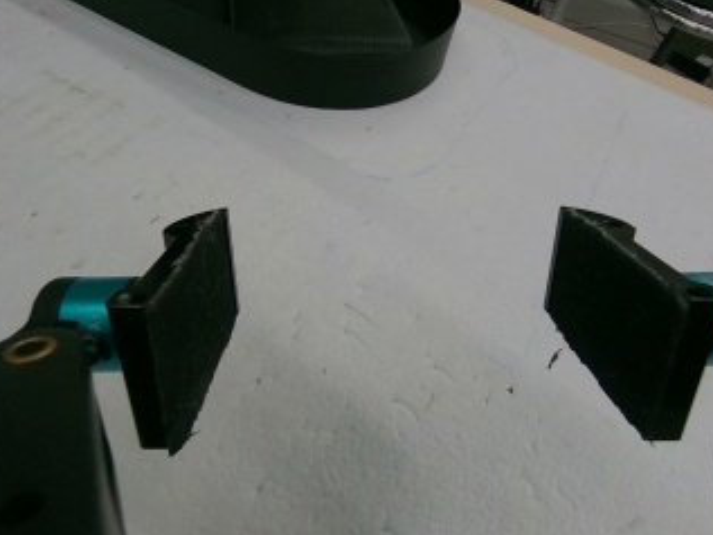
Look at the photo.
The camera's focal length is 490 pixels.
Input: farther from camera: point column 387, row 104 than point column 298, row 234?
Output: yes
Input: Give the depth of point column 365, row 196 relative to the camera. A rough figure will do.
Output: approximately 22cm
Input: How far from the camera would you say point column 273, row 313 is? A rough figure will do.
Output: approximately 17cm
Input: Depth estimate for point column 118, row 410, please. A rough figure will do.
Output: approximately 15cm
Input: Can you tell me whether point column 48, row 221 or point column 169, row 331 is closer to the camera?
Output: point column 169, row 331
